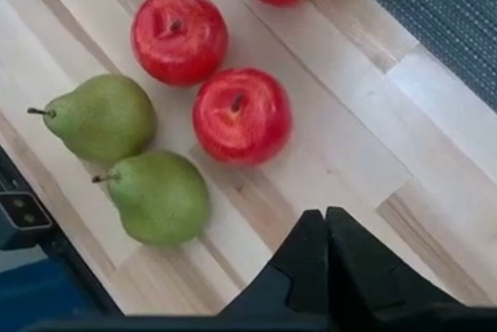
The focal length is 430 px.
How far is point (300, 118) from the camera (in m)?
0.391
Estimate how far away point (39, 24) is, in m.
0.449
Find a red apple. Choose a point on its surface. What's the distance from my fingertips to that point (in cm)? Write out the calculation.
Where the fingertips would meet: pixel (319, 228), depth: about 10.9 cm
Red apple: pixel (179, 31), depth: about 34.6 cm
Forward = object depth - fingertip depth = 34.6 - 10.9 = 23.7 cm
Right of the fingertips: about -8.9 cm
Down from the fingertips: about -11.8 cm
Straight-line distance = sqrt(forward^2 + right^2 + down^2) = sqrt(23.7^2 + (-8.9)^2 + (-11.8)^2) = 27.9 cm
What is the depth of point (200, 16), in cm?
35.0
